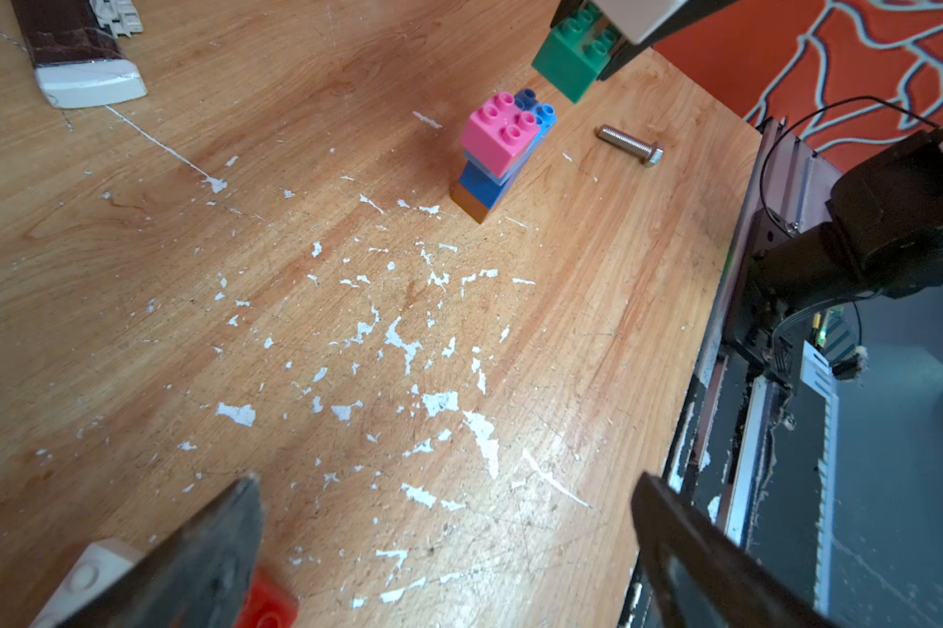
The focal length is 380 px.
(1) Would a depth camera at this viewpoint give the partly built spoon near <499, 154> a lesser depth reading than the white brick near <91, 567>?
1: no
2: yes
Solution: 1
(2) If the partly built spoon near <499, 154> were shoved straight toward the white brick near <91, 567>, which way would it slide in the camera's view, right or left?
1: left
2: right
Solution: 1
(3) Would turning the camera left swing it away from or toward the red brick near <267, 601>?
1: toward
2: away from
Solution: 1
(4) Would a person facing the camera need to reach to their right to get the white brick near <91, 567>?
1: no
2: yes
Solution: 2
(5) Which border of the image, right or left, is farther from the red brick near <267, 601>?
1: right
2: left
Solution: 1
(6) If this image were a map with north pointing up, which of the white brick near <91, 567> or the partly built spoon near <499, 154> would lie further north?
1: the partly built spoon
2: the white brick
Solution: 1
